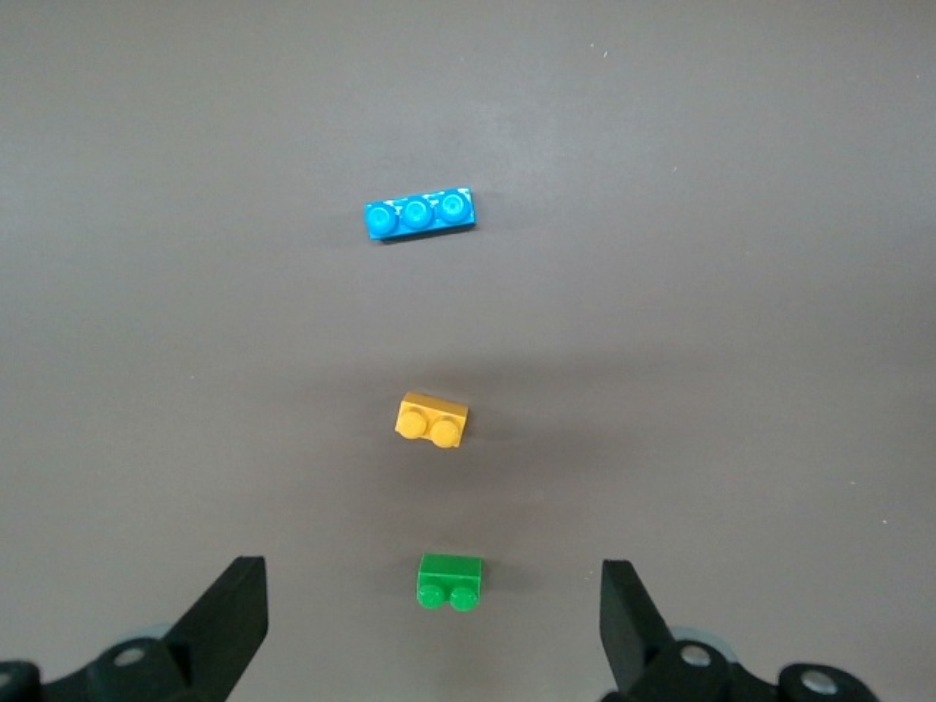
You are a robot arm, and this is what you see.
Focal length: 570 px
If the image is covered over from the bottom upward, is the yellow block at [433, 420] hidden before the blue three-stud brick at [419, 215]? Yes
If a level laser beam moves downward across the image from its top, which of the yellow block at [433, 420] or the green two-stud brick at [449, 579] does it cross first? The yellow block
